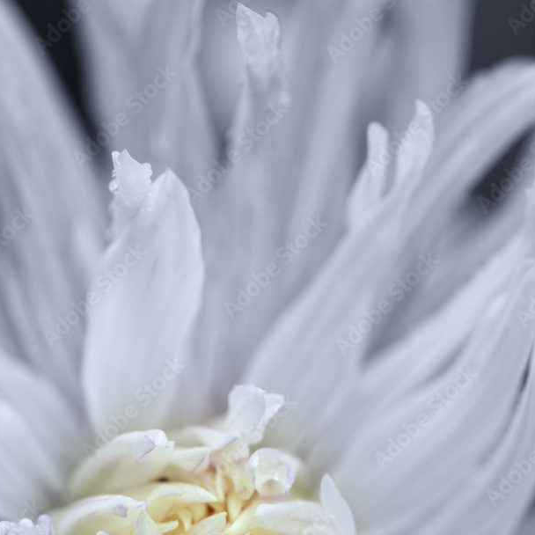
Input: How far away does the white petal near <337, 303> sit from the point where this was shot in inches? Return JSON.
Output: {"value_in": 6.6}
